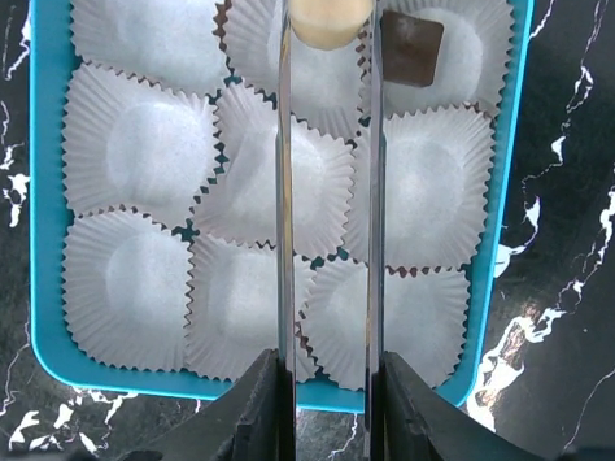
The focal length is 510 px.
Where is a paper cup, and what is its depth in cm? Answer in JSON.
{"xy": [140, 142], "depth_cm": 22.7}
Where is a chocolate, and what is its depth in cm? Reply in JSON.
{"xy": [411, 39], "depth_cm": 21.8}
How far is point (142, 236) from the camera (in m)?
0.24
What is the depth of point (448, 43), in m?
0.22
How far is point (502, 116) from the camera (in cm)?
20.8
